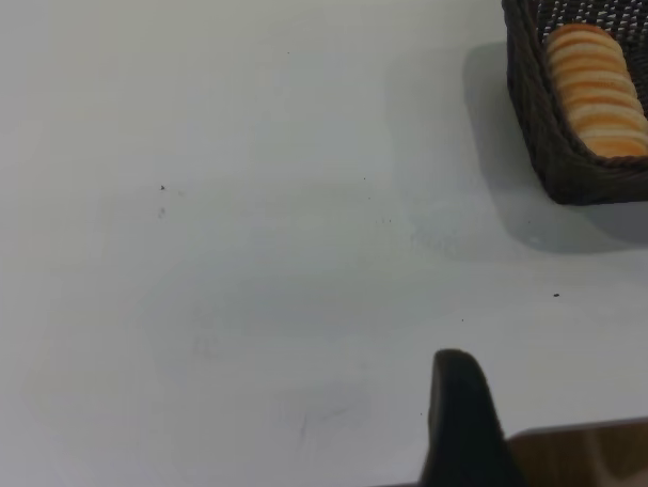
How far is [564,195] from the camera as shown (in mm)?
474

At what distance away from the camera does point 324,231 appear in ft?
1.59

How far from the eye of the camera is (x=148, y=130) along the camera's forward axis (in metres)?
0.53

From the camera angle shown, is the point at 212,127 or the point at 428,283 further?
the point at 212,127

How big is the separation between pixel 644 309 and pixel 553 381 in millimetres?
87

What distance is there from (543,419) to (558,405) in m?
0.01

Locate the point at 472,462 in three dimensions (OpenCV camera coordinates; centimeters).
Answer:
(2.0, 3.0, 8.9)

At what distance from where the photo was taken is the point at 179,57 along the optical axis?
0.56m

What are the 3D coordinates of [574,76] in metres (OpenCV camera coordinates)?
(0.179, -0.119, 0.469)

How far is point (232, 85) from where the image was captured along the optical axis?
1.789 ft

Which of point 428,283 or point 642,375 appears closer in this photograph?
point 642,375

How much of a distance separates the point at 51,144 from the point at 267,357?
24.6 centimetres

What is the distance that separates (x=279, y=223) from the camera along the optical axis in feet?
1.60

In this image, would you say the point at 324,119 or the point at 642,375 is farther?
the point at 324,119

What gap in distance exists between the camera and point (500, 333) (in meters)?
0.45

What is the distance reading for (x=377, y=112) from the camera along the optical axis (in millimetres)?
533

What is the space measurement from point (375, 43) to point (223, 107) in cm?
14.3

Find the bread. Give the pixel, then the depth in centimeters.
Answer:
[600, 92], 45.6 centimeters
